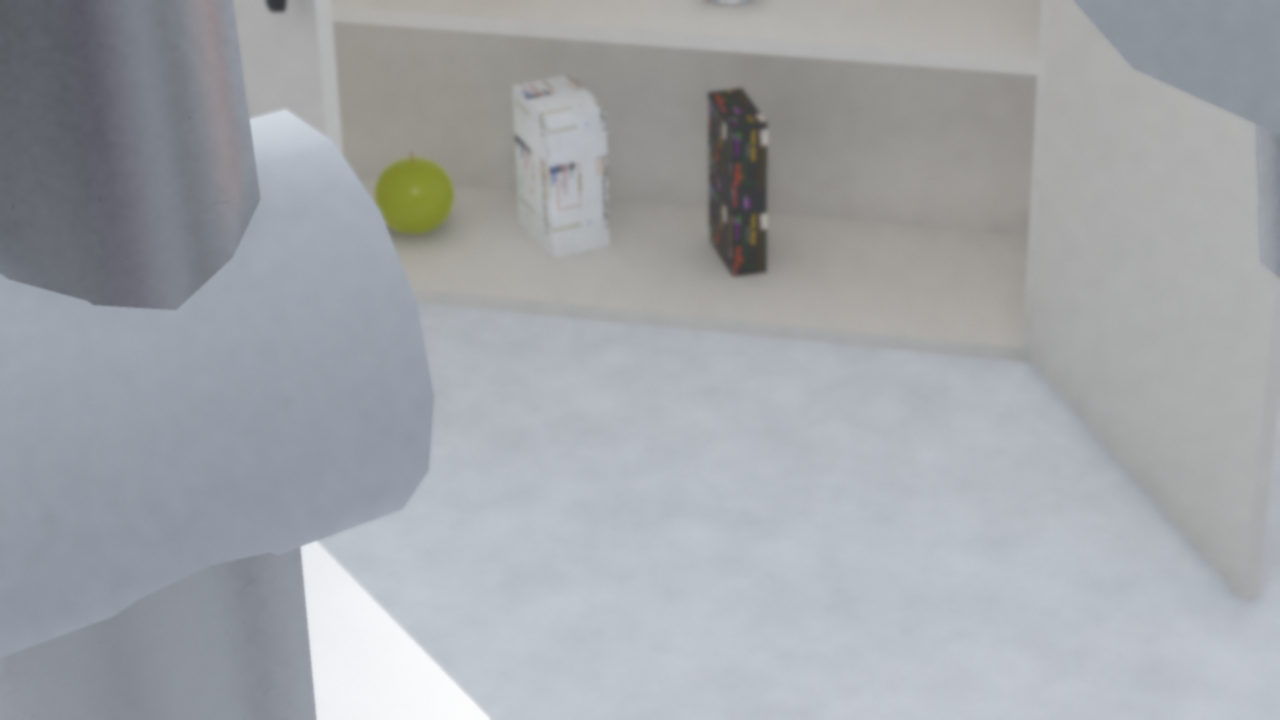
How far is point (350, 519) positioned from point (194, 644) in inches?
1.68

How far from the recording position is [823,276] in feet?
9.215

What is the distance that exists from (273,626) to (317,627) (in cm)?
20.6

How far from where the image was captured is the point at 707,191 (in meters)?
2.935

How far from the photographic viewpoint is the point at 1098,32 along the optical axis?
241.5 centimetres

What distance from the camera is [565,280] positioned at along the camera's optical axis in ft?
9.226

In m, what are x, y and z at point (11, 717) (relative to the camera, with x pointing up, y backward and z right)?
(-0.078, -0.619, -0.138)

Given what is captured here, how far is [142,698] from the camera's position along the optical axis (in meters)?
0.599

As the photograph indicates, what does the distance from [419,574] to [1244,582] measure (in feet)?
2.250

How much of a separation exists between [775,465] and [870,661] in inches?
12.12

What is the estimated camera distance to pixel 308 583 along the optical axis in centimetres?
83.5

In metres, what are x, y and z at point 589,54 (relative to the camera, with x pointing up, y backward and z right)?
(0.312, -2.890, -0.052)

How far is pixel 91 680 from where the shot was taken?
59.7 cm

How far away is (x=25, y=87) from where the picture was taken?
53.6 cm

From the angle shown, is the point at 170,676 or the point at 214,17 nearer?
the point at 214,17

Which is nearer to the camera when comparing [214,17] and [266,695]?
[214,17]

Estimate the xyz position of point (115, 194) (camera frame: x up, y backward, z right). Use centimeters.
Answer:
(3.2, -54.8, -10.2)

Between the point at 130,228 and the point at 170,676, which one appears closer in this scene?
the point at 130,228

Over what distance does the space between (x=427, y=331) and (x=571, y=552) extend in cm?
42.2

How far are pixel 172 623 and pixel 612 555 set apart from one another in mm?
1821

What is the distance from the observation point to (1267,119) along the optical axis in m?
0.274

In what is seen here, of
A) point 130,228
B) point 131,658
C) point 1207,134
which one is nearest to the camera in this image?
point 130,228

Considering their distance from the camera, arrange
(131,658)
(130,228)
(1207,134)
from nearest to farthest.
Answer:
(130,228)
(131,658)
(1207,134)
